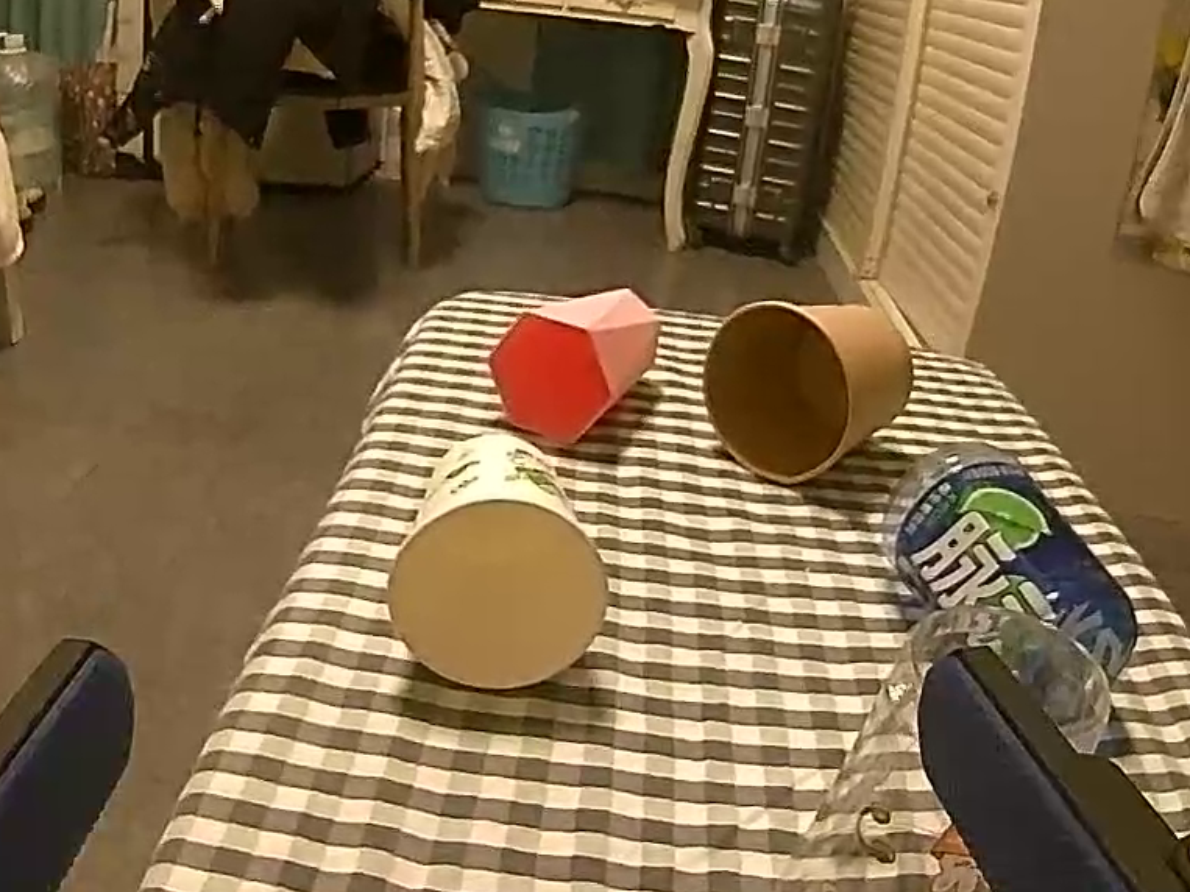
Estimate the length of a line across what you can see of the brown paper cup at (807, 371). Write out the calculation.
True span ≈ 9.0 cm
Edges: (803, 484), (810, 305)
Span in pixels = √((810 − 803)² + (484 − 305)²) = 179 px
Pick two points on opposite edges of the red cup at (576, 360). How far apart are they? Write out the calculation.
True span ≈ 6.2 cm
Edges: (525, 310), (617, 401)
Span in pixels = √((617 − 525)² + (401 − 310)²) = 129 px
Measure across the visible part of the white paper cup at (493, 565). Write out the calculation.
True span ≈ 6.9 cm
Edges: (391, 621), (577, 521)
Span in pixels = √((577 − 391)² + (621 − 521)²) = 211 px
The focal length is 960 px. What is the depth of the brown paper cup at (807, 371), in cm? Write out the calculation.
Depth = focal length × true span ÷ span in pixels = 960 × 9.0 ÷ 179 = 48.3 cm
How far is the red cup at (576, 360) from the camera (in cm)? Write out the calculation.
Depth = focal length × true span ÷ span in pixels = 960 × 6.2 ÷ 129 = 46.1 cm
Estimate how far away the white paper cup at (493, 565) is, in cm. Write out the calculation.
Depth = focal length × true span ÷ span in pixels = 960 × 6.9 ÷ 211 = 31.4 cm
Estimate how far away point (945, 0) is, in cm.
167.0
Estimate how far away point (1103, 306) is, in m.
1.259
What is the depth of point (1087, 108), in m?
1.146
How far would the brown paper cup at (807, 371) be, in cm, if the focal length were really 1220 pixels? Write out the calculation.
Depth = focal length × true span ÷ span in pixels = 1220 × 9.0 ÷ 179 = 61.3 cm
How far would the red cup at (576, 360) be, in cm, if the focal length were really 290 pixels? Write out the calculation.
Depth = focal length × true span ÷ span in pixels = 290 × 6.2 ÷ 129 = 13.9 cm
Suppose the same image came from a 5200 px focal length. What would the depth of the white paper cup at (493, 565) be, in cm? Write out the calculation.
Depth = focal length × true span ÷ span in pixels = 5200 × 6.9 ÷ 211 = 170.0 cm
